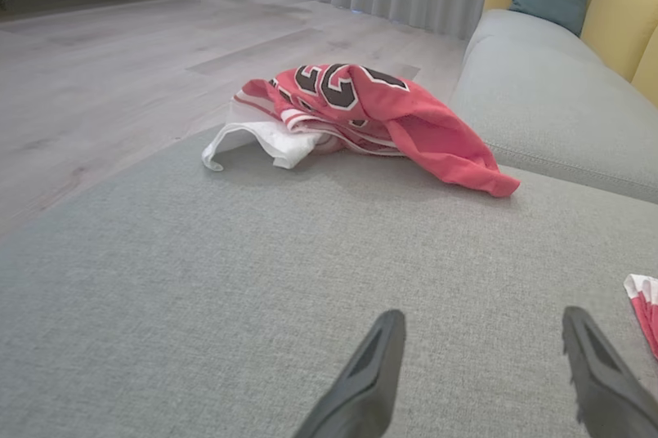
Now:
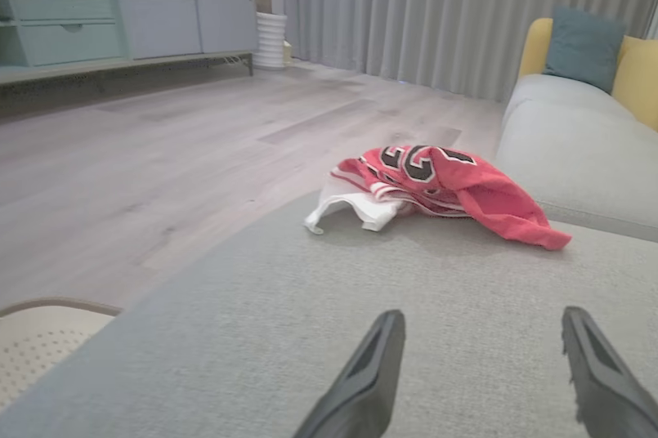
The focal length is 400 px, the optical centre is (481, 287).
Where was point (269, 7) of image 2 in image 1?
out of view
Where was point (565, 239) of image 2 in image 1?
[513, 185]
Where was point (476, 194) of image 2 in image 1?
[411, 128]
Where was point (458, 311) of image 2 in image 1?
[380, 266]
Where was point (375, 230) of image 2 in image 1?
[287, 167]
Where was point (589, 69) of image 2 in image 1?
[558, 8]
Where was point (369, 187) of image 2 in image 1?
[280, 115]
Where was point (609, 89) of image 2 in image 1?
[578, 31]
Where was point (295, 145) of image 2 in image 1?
[230, 76]
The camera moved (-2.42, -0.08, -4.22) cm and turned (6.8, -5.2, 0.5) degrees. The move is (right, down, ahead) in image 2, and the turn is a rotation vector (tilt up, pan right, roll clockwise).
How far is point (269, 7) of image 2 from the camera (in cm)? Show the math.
Same point in image 1: out of view, so can't triangulate
Depth by eye ≈ 288.2 cm
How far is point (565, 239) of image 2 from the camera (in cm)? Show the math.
Same point in image 1: (513, 185)
Lens distortion: small
With the camera's turn undone = (513, 185) rotated by (-6.8, 5.2, -0.5) degrees = (548, 233)
Disparity in x = 548 − 565 = -17 px
Pixels from centre = 548 − 481 = 67 px
Depth = (focal length × move right − pixels from centre × move ahead) / disparity = (400 × (-2.42) − 67 × (-4.22)) / (-17) = (-968 − (-282.74)) / (-17) = -685.26 / (-17) = 40.3 cm
